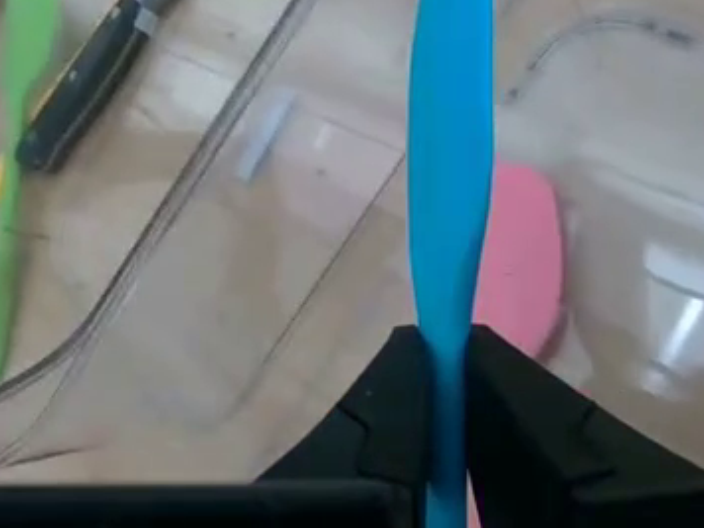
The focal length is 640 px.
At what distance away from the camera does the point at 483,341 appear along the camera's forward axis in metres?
0.096

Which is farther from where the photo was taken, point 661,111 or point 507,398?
point 661,111

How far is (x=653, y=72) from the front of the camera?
172 mm

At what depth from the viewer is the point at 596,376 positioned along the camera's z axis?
0.165m

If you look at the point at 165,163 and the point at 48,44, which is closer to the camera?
the point at 165,163

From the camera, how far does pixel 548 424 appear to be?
0.068 m

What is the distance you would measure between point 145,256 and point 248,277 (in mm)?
56

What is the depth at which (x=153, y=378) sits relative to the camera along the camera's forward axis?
246 mm

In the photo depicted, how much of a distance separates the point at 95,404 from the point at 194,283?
0.066 meters

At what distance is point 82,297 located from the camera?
27.8 centimetres

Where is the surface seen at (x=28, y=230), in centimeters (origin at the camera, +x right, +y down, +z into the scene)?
(-15.5, -1.6, 30.8)

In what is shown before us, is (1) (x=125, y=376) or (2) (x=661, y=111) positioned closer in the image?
(2) (x=661, y=111)

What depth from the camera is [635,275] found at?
0.540 ft

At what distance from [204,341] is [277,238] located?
0.047m

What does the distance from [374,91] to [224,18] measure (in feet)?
0.298

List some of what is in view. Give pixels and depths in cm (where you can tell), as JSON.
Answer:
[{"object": "blue spatula", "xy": [451, 180]}, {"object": "pink spatula", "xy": [517, 260], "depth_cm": 17.4}]

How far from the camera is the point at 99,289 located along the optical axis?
0.273 meters

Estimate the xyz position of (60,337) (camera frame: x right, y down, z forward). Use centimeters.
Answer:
(-12.6, 3.1, 28.0)
